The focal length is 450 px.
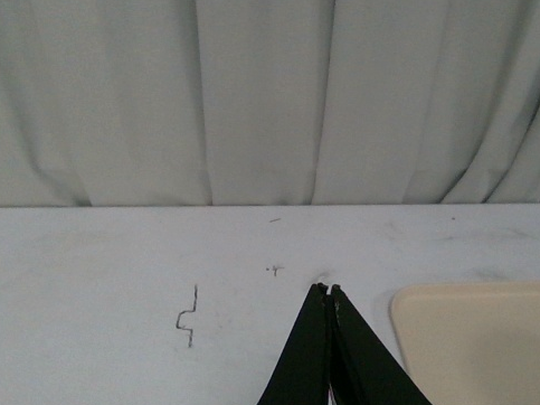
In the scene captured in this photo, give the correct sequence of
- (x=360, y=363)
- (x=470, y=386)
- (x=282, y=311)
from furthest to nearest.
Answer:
(x=282, y=311), (x=470, y=386), (x=360, y=363)

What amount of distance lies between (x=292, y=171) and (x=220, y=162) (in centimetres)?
8.0

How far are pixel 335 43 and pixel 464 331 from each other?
0.917 feet

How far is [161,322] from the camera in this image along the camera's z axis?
39.9 centimetres

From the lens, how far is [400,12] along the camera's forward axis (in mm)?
380

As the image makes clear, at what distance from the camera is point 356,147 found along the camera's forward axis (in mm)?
474

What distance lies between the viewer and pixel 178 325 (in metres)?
0.396

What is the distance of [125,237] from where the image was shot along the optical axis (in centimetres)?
49.4

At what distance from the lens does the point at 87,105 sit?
42.5 cm

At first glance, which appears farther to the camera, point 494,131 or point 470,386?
point 494,131

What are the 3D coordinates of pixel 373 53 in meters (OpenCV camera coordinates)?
(0.095, -0.136, 0.402)

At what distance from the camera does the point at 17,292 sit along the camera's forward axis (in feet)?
1.402

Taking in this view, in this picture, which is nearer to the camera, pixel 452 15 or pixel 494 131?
pixel 452 15

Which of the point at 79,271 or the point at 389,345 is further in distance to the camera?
the point at 79,271

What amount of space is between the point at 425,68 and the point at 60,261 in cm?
41.2

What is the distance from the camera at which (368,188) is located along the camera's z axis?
0.523 m

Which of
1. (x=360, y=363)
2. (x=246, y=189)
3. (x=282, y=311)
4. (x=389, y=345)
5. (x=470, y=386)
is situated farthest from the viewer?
(x=246, y=189)

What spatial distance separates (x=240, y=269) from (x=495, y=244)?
0.939 ft

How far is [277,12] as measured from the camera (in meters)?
0.373

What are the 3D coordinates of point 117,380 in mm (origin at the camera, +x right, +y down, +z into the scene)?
(-119, 139, 351)

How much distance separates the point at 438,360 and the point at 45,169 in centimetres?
43.5

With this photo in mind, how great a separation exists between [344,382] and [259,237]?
1.378ft

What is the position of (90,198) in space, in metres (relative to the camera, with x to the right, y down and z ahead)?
(-0.207, -0.005, 0.515)
